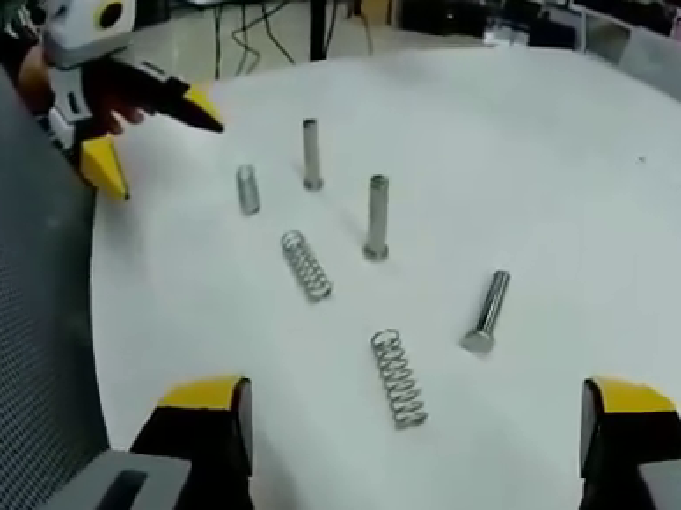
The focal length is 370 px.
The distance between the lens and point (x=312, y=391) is 0.18 m.
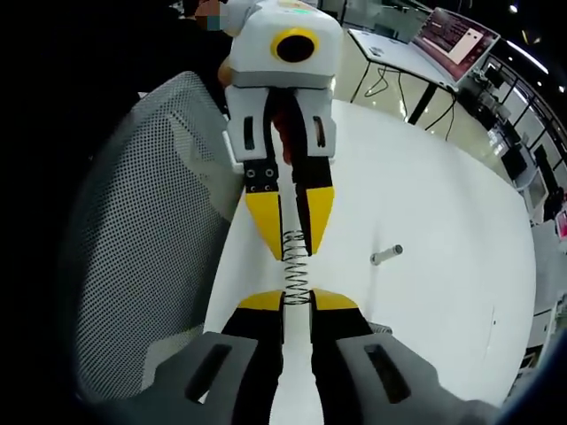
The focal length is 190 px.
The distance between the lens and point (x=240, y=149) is 0.12 m.
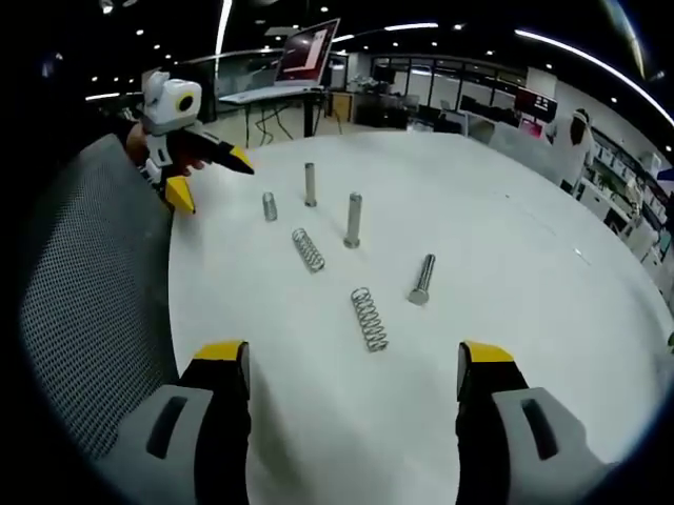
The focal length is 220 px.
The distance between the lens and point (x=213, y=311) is 0.16 m.
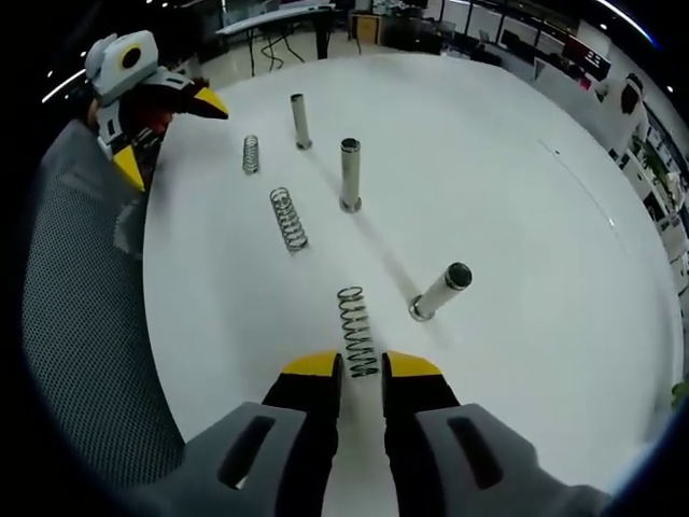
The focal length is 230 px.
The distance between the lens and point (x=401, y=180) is 0.19 m.
